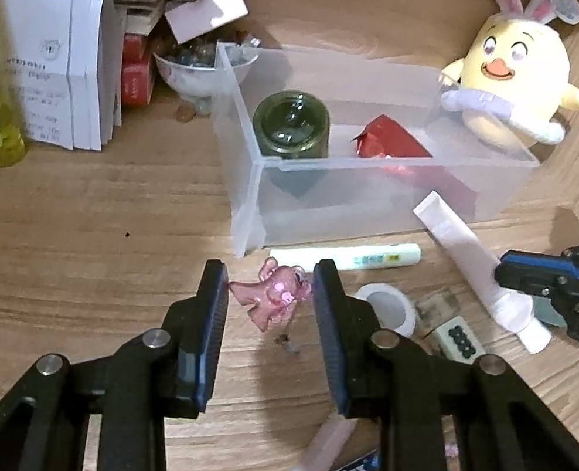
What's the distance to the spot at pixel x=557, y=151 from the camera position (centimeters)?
about 39.4 centimeters
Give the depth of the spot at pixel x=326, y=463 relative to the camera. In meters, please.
about 0.145 meters
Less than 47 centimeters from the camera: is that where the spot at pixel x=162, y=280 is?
yes
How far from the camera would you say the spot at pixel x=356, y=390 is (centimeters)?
about 7.1 centimeters
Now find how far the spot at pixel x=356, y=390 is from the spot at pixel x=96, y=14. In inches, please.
about 9.7 inches
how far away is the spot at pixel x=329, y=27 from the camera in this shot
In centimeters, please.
about 37.3 centimeters
